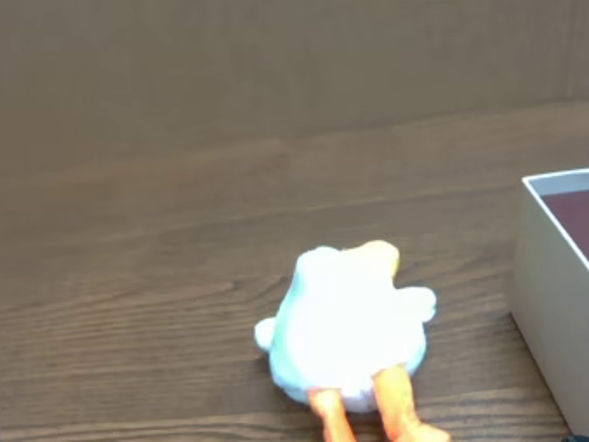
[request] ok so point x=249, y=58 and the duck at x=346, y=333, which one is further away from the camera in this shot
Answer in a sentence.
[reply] Seen from the camera, of point x=249, y=58 and the duck at x=346, y=333 the further one is point x=249, y=58.
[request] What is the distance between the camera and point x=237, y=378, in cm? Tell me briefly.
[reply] From the lens, point x=237, y=378 is about 32.6 centimeters away.
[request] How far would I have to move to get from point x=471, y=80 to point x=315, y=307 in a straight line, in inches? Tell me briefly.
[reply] Between point x=471, y=80 and point x=315, y=307, the distance is 15.4 inches.
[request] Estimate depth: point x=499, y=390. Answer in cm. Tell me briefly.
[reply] From the lens, point x=499, y=390 is about 29.3 centimeters away.
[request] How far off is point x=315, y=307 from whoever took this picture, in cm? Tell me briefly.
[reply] From the lens, point x=315, y=307 is about 27.8 centimeters away.
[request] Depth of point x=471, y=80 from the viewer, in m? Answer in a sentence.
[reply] Seen from the camera, point x=471, y=80 lies at a depth of 0.582 meters.
